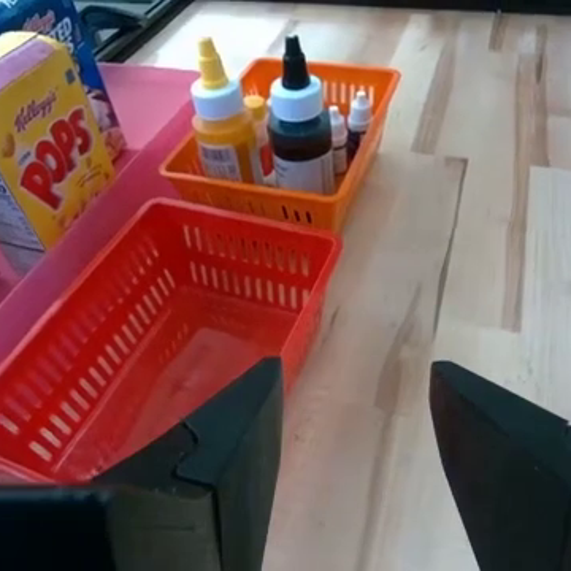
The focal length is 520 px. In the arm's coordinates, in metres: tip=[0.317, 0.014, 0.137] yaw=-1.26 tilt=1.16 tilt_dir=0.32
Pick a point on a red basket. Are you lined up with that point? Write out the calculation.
Red basket: pixel (181, 340)
Spot straight below the gripper: below the picture
Error right in the picture: about -0.087 m
Error up in the picture: about 0.122 m
Picture right, in the arm's axes = (cos(yaw), sin(yaw)) = (cos(-1.26), sin(-1.26)) = (0.306, -0.952)
Picture up, in the arm's axes = (-sin(yaw), cos(yaw)) = (0.952, 0.306)
Move = error right * picture right + error up * picture up = -0.087 * (0.306, -0.952) + 0.122 * (0.952, 0.306) = (0.090, 0.120) m
Target = tip + move = (0.317, 0.014) + (0.090, 0.120) = (0.407, 0.134) m
Length of the move = sqrt(0.090^2 + 0.120^2) = 0.150 m
Lined up (within 0.02 m)? 0.150 >= 0.02, so no
